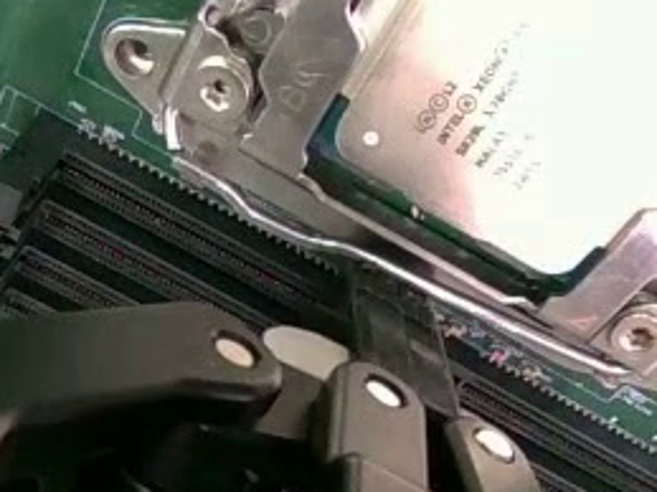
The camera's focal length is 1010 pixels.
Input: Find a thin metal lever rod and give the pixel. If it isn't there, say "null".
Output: (457,297)
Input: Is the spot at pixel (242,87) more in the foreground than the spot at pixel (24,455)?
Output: No.
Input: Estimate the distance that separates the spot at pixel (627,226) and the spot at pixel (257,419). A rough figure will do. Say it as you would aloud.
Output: Two inches.
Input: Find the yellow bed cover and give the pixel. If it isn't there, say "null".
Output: null
